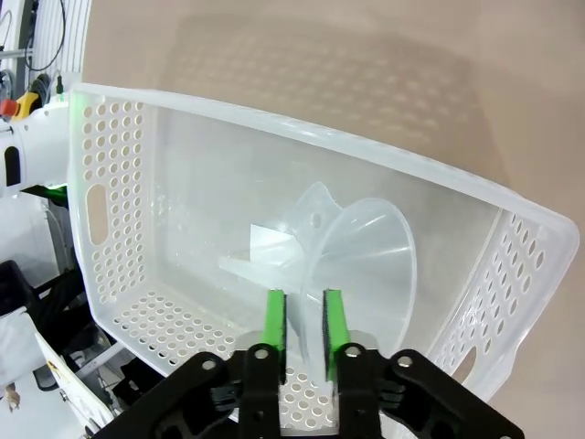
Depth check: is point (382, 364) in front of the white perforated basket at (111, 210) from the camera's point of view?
yes
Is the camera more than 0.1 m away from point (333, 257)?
yes
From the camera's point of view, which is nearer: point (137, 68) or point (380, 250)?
point (380, 250)
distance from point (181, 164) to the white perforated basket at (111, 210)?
0.072 m
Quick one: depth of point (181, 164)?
0.253 m
